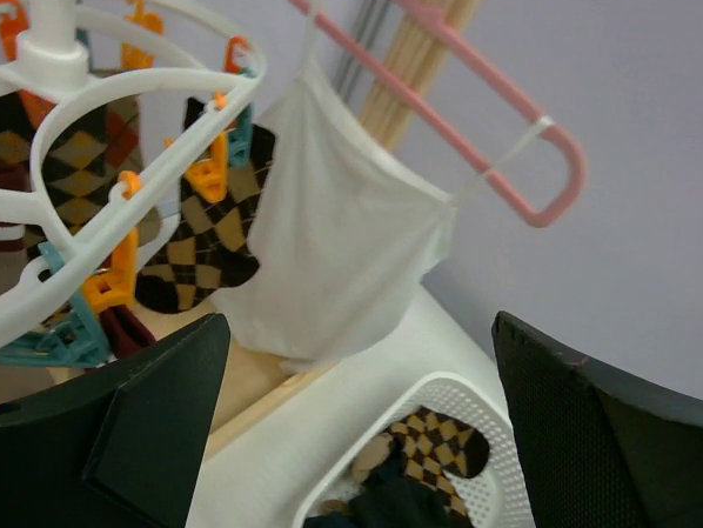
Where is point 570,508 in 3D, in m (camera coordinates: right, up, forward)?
(0.045, -0.050, 0.093)

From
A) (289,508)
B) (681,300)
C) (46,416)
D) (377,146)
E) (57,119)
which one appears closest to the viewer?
(46,416)

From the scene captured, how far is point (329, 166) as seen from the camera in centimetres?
48.1

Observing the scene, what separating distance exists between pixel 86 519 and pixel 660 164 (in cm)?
68.0

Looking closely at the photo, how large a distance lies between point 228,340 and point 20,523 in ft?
0.294

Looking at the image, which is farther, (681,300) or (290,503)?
(681,300)

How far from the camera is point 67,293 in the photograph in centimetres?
13.5

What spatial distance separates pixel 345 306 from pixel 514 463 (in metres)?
0.361

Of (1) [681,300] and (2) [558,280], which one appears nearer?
(1) [681,300]

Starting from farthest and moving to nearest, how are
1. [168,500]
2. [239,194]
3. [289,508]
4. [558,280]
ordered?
[558,280], [289,508], [239,194], [168,500]

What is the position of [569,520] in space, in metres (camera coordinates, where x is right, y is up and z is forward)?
(0.045, -0.053, 0.094)

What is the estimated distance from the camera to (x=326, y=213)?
1.711ft

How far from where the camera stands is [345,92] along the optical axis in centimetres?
85.5

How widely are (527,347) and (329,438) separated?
56.8 centimetres

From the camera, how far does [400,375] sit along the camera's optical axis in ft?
2.409

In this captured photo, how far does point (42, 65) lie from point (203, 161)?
0.099 m

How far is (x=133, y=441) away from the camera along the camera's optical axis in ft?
0.293

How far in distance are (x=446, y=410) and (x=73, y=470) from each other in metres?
0.686

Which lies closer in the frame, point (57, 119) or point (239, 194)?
point (57, 119)

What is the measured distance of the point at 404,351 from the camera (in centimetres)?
76.5

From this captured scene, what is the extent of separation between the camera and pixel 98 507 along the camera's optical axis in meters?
0.078

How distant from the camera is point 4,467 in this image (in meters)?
0.058

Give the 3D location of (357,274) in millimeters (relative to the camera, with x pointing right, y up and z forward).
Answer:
(7, -12, 516)
